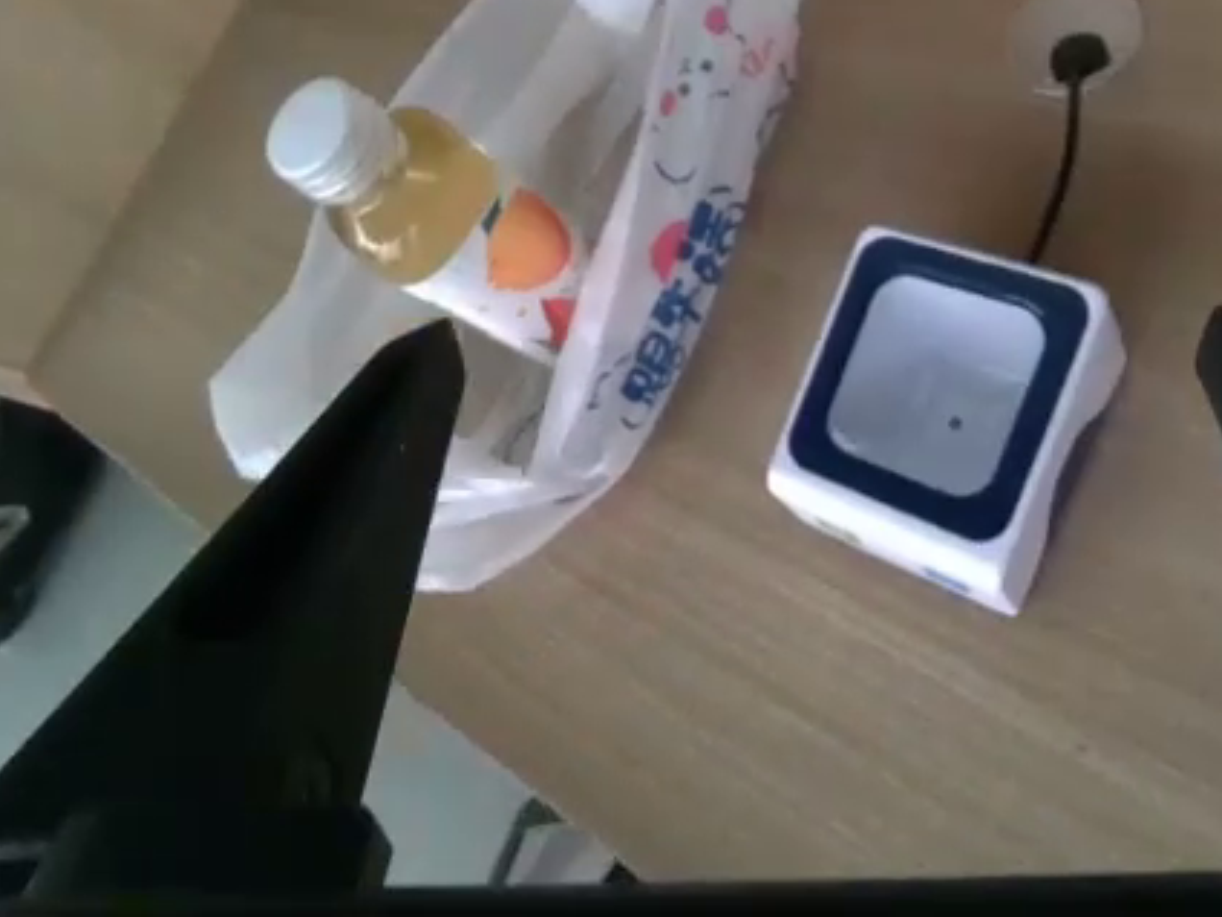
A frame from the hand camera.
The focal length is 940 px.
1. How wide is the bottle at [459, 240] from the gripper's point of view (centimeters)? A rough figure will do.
6cm
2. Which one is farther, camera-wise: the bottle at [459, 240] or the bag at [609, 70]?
the bag
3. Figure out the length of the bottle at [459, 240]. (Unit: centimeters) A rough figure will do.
14cm
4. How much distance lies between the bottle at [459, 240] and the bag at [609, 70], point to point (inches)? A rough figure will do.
7in
